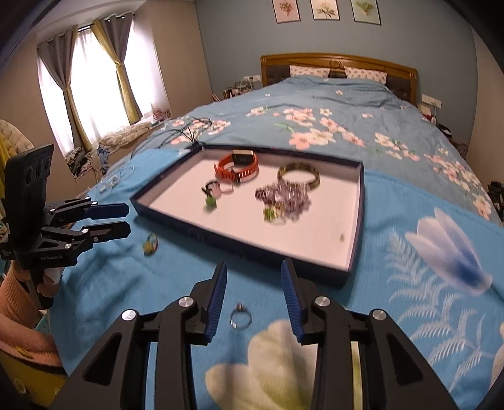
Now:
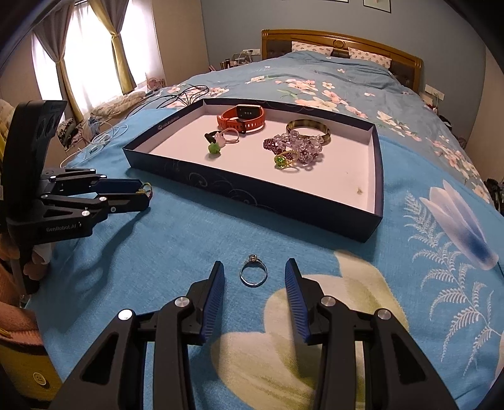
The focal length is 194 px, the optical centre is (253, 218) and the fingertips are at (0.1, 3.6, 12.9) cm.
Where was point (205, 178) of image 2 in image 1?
[201, 234]
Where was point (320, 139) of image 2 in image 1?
[307, 187]
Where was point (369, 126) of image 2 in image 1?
[356, 164]
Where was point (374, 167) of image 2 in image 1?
[357, 212]
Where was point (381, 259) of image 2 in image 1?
[356, 305]
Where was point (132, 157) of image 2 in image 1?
[138, 206]
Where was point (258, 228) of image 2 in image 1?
[247, 280]
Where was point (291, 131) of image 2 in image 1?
[281, 178]
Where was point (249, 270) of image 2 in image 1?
[237, 315]
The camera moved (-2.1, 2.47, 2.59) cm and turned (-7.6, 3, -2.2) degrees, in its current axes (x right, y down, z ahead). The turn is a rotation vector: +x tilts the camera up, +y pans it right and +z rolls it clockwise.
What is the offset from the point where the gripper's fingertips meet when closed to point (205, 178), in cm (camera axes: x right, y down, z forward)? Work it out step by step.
Match in image 1: (201, 234)
Lens distortion: too large to triangulate
Depth by eye ≈ 16.5 cm
Right of the camera ≈ -4.2 cm
Down from the camera ≈ -3.6 cm
From the fingertips = (right, down, depth) − fingertips = (-4.2, -3.6, 16.5) − (0.1, 3.6, 12.9) = (-4.3, -7.2, 3.6) cm
If I closed now, would that point be between the fingertips? no
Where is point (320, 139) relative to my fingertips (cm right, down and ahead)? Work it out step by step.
Match in image 1: (307, 187)
Lens distortion: too large to triangulate
Depth by eye ≈ 21.4 cm
Right of the camera ≈ 8.3 cm
Down from the camera ≈ -9.7 cm
From the fingertips = (right, down, depth) − fingertips = (8.3, -9.7, 21.4) − (0.1, 3.6, 12.9) = (8.2, -13.3, 8.5) cm
If I closed now, would that point be between the fingertips? no
